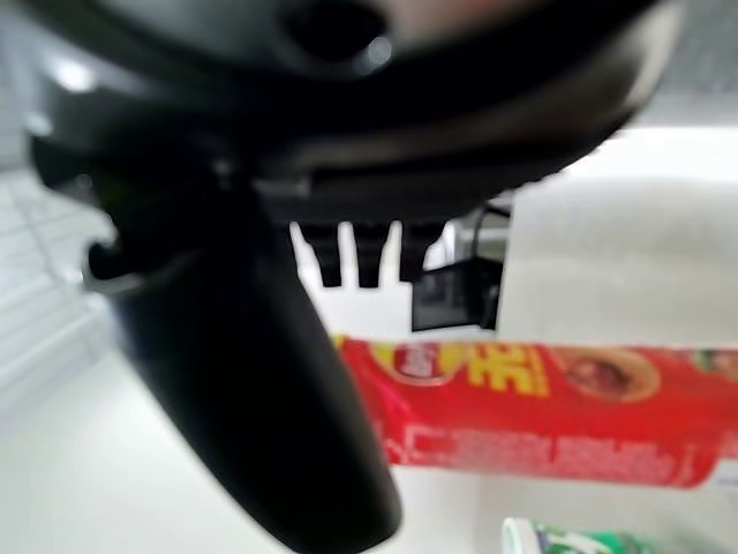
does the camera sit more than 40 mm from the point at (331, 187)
Yep
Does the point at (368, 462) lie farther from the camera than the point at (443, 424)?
Nope
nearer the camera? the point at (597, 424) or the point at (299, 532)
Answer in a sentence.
Comparing the point at (597, 424) with the point at (299, 532), the nearer to the camera is the point at (299, 532).
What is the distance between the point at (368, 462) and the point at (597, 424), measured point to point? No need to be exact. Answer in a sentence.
distance from the point at (368, 462) to the point at (597, 424) is roughly 120 mm
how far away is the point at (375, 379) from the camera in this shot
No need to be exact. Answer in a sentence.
From the viewpoint of this photo, the point at (375, 379) is 152 mm away.
